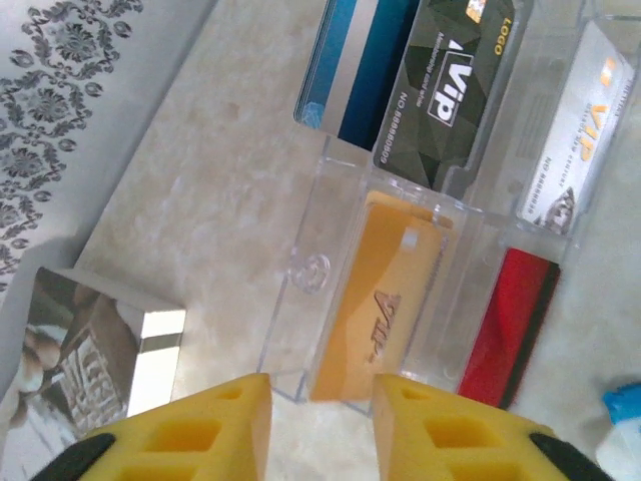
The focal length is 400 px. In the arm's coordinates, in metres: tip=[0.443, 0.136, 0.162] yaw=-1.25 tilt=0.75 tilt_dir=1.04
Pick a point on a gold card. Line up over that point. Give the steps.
Gold card: pixel (399, 253)
Where the gripper would land: (460, 326)
Error right in the image ≈ -0.009 m
Error up in the image ≈ 0.038 m
Image right, in the arm's axes = (cos(yaw), sin(yaw)) = (cos(-1.25), sin(-1.25)) = (0.315, -0.949)
Image up, in the arm's axes = (-sin(yaw), cos(yaw)) = (0.949, 0.315)
Move = error right × image right + error up × image up = -0.009 × (0.315, -0.949) + 0.038 × (0.949, 0.315) = (0.033, 0.021) m
Target = tip + move = (0.443, 0.136) + (0.033, 0.021) = (0.476, 0.157) m
Distance to move = √(0.033² + 0.021²) = 0.039 m
Lined up already (within 0.02 m)? 0.039 ≥ 0.02, so no
